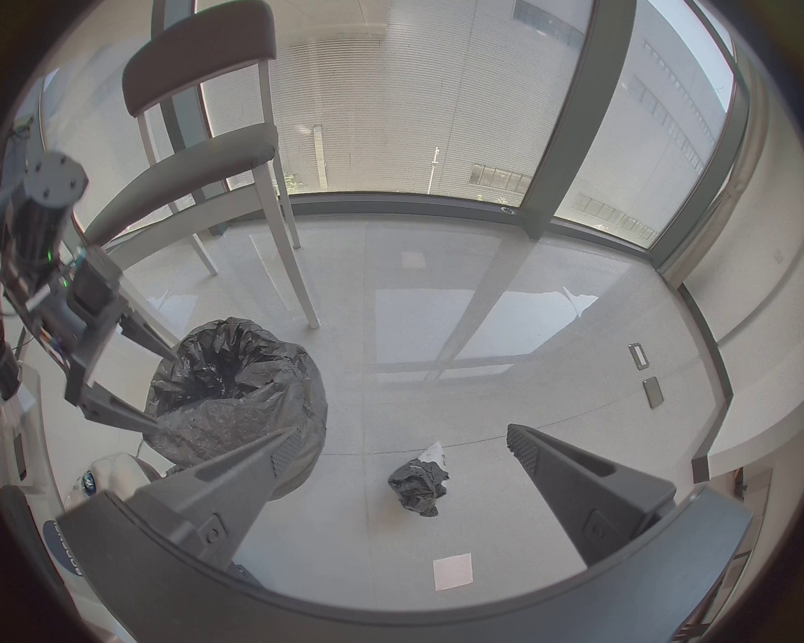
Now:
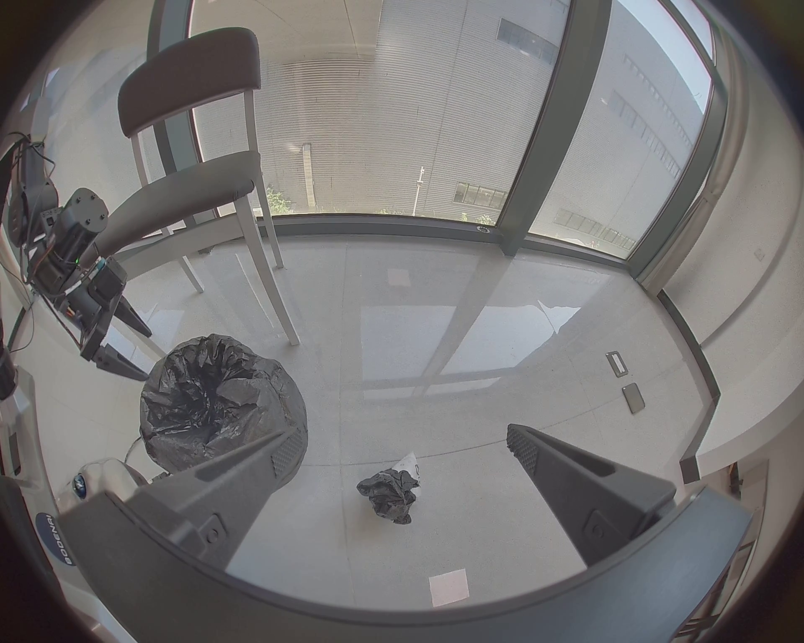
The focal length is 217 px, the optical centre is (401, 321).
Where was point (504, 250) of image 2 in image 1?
[528, 233]
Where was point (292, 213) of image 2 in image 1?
[307, 192]
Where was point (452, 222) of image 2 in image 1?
[475, 201]
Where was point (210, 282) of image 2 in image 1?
[222, 266]
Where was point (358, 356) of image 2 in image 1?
[380, 340]
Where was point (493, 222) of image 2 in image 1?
[515, 204]
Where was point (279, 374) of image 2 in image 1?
[303, 359]
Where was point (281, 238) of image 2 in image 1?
[297, 218]
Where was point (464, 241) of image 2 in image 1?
[484, 223]
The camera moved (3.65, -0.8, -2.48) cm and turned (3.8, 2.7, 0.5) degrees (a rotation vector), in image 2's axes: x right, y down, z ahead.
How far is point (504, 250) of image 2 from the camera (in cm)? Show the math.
Match in image 1: (528, 233)
Lens distortion: too large to triangulate
Depth by eye: about 102.7 cm
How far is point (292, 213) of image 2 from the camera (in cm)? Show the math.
Match in image 1: (307, 192)
Lens distortion: too large to triangulate
Depth by eye: about 88.6 cm
